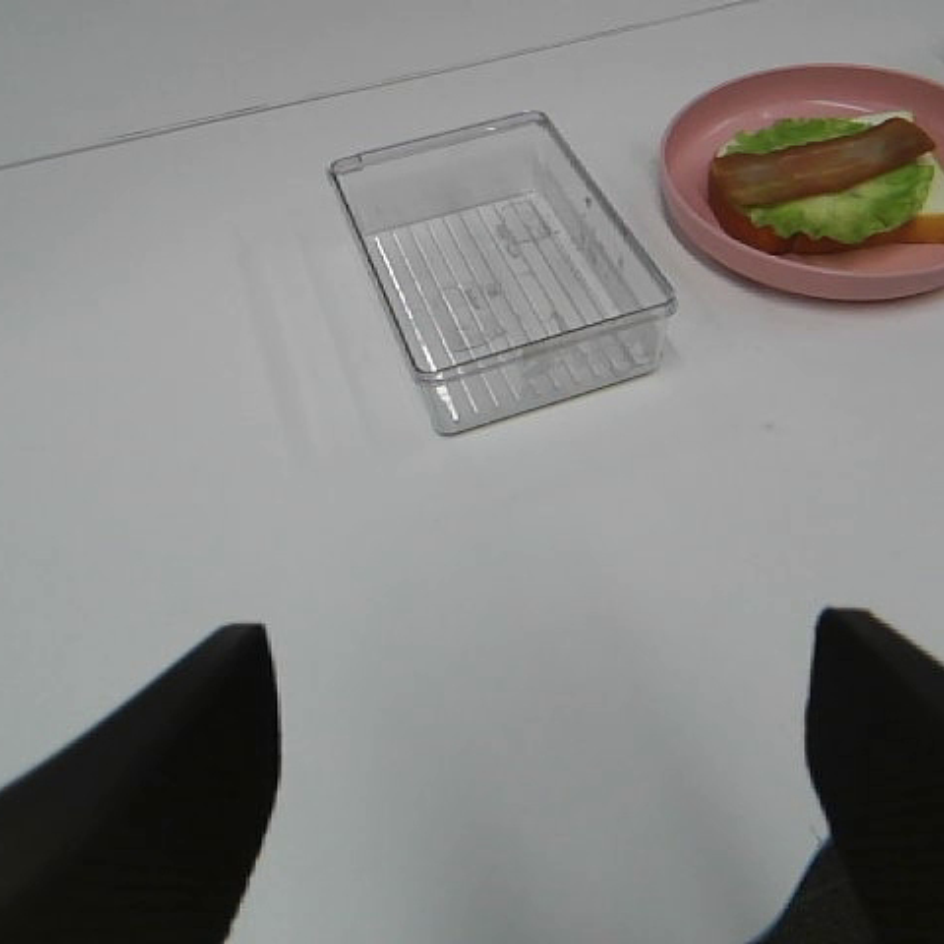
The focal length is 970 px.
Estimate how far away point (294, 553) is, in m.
0.43
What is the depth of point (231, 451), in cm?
47.4
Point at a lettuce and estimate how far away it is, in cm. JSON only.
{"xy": [874, 207], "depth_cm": 53.9}
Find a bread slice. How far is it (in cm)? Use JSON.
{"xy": [943, 221], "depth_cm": 53.8}
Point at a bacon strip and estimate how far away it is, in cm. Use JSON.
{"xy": [799, 172], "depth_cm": 55.4}
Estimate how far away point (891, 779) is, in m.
0.10
